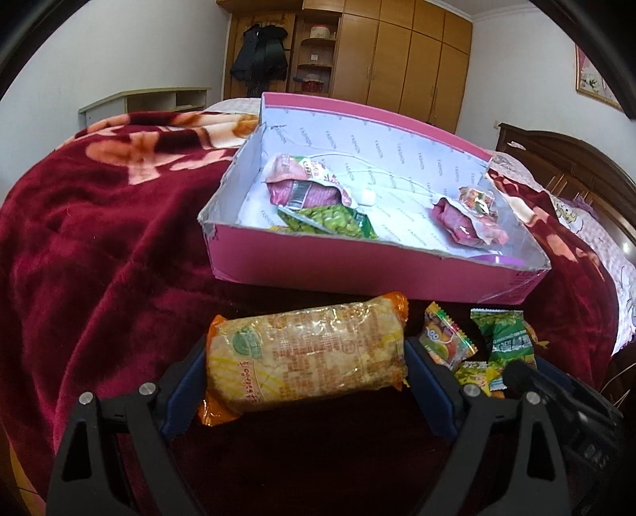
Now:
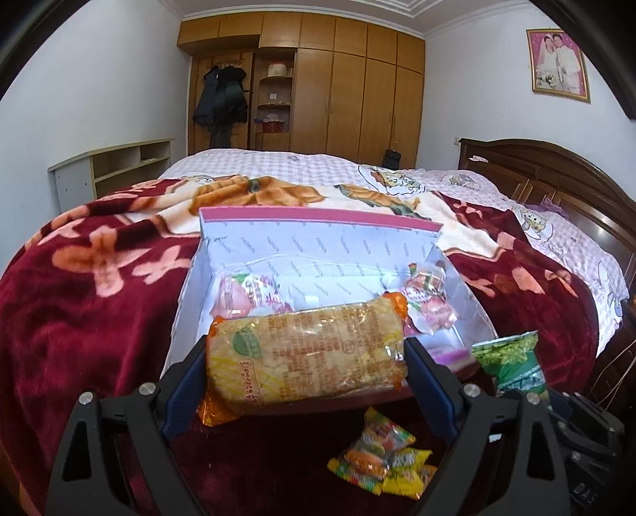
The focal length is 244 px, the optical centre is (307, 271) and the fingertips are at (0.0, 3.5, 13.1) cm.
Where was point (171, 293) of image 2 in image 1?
[215, 175]
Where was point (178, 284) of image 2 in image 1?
[223, 169]
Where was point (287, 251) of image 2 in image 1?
[344, 150]
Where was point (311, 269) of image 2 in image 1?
[365, 175]
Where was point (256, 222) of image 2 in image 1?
[319, 113]
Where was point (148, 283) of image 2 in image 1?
[190, 169]
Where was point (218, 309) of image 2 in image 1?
[274, 174]
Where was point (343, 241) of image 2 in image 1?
[400, 149]
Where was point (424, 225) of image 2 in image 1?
[476, 151]
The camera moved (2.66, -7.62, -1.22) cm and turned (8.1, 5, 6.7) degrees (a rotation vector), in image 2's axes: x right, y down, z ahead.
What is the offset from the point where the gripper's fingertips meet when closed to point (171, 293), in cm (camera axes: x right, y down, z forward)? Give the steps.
In image 1: (215, 175)
Lens distortion: too large to triangulate
Estimated depth ≈ 22.7 cm
Right of the camera ≈ -14.3 cm
Down from the camera ≈ 2.4 cm
Offset = (right, down, depth) - fingertips = (-14.3, 2.4, 22.7) - (0.0, 3.5, 13.1) = (-14.3, -1.1, 9.6) cm
Between the fingers? no
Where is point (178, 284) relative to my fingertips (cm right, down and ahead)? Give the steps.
In image 1: (223, 169)
Lens distortion: too large to triangulate
Estimated depth ≈ 24.3 cm
Right of the camera ≈ -14.3 cm
Down from the camera ≈ 1.4 cm
Offset = (right, down, depth) - fingertips = (-14.3, 1.4, 24.3) - (0.0, 3.5, 13.1) = (-14.3, -2.1, 11.2) cm
Between the fingers? no
